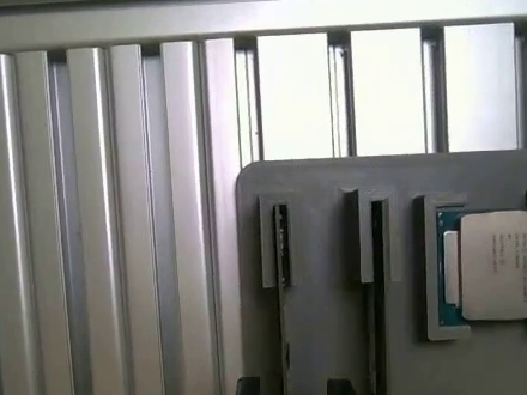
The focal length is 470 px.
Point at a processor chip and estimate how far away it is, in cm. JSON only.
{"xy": [509, 274], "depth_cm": 18.3}
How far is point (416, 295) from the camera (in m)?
0.197
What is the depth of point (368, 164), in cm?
19.6
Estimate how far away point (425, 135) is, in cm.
20.2
